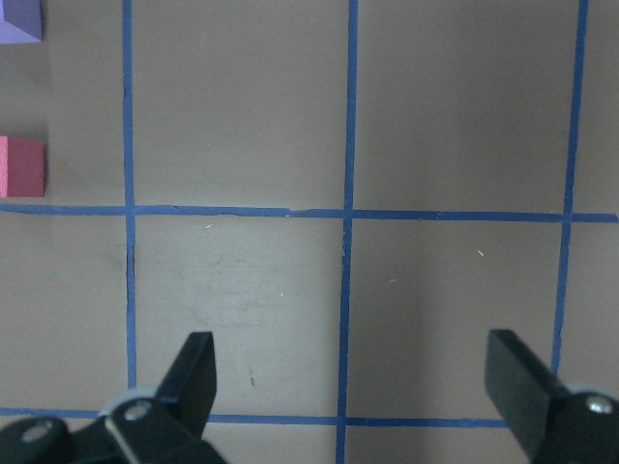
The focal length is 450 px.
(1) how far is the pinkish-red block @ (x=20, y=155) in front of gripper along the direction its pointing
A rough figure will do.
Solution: 12 inches
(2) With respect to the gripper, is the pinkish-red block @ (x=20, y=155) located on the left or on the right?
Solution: left
